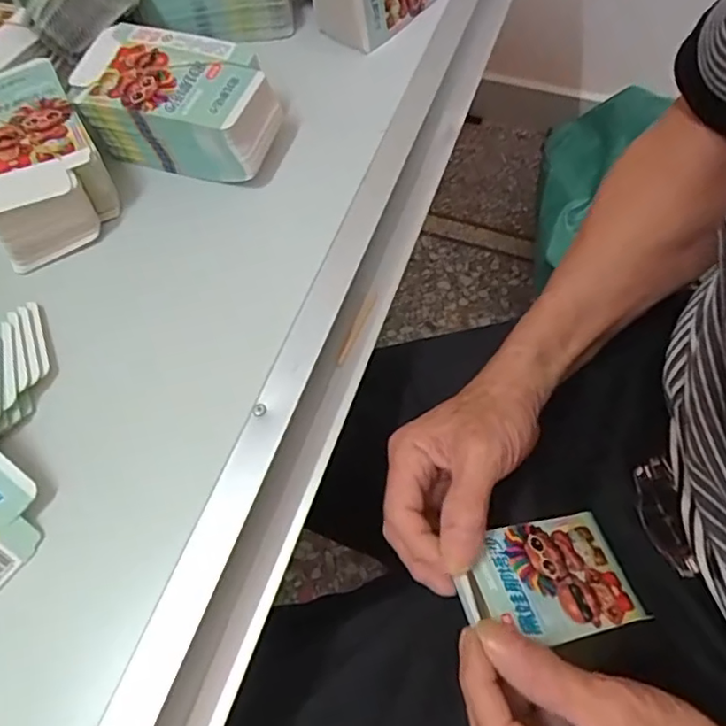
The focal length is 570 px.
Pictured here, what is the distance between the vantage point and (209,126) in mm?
376

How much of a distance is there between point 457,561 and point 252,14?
1.595 ft

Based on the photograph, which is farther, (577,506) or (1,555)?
(577,506)

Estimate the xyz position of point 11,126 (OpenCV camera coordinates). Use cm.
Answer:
(-24.2, -16.3, 37.8)

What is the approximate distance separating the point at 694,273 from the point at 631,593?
8.19 inches

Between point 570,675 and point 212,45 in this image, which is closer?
point 570,675

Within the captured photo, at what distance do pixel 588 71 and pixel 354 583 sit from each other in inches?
41.76

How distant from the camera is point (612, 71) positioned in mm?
1095

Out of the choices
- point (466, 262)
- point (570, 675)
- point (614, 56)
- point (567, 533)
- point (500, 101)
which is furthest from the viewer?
point (500, 101)

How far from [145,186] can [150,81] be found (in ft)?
0.245

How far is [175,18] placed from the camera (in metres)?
0.488

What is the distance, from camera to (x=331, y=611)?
509 mm

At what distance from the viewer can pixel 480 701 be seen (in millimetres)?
277

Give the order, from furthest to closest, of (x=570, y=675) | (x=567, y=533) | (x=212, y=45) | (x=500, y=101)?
(x=500, y=101), (x=212, y=45), (x=567, y=533), (x=570, y=675)

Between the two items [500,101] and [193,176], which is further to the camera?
[500,101]

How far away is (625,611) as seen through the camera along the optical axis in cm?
33.1

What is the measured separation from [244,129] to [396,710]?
0.396 meters

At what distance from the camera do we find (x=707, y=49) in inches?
12.76

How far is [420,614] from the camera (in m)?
0.426

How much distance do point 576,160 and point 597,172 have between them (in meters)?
0.052

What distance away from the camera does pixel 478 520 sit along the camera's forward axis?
0.313m

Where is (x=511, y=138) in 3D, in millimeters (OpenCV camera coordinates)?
(400, -609, 1532)

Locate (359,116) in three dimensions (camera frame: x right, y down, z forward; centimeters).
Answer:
(-0.3, -23.3, 52.8)
